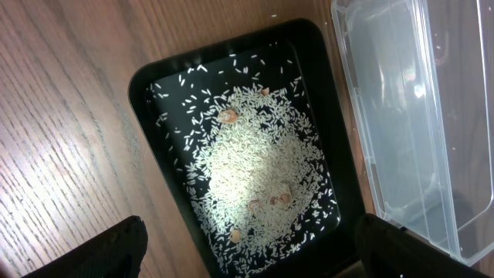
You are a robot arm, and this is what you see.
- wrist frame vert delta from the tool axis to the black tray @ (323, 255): 20.4 centimeters down
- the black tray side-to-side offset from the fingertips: 9.5 centimeters to the right
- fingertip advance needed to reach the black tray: 15.3 centimeters
